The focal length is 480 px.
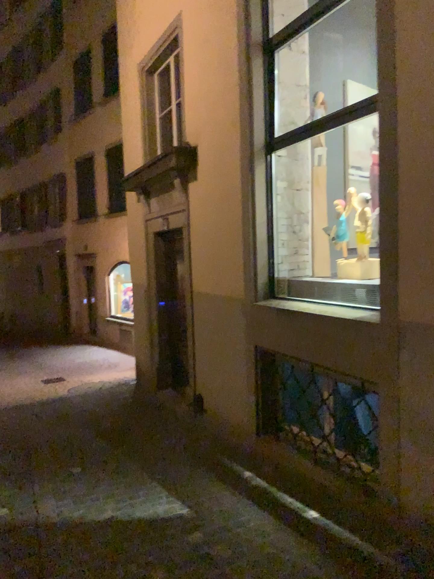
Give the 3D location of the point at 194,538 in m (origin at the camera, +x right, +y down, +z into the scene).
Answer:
(-0.13, 1.55, 2.93)

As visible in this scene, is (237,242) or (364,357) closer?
(364,357)

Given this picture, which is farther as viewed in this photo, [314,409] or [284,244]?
[284,244]

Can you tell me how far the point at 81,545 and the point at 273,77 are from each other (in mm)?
3883

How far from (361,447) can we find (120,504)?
1.80 meters

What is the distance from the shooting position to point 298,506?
325 cm

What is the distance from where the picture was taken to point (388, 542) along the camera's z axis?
274 cm

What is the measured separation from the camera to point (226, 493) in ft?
11.6

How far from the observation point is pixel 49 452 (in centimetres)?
460

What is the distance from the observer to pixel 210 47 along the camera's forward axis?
455 cm

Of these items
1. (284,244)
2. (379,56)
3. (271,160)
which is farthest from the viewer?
(284,244)

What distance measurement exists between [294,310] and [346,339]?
61 centimetres

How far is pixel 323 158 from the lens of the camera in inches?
176

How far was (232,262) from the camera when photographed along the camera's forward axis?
15.3 ft

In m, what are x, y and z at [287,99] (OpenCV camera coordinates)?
(0.67, -1.74, 4.56)

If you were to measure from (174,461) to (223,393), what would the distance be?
963 mm

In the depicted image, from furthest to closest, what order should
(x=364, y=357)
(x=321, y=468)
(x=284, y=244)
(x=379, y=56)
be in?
1. (x=284, y=244)
2. (x=321, y=468)
3. (x=364, y=357)
4. (x=379, y=56)

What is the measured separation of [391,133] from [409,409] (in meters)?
1.56

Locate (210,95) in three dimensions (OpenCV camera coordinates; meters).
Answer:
(-0.06, -1.81, 4.64)

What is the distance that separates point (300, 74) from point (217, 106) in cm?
85

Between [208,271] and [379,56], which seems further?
[208,271]

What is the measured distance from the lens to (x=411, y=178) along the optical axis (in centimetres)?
262

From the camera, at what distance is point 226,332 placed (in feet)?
15.9
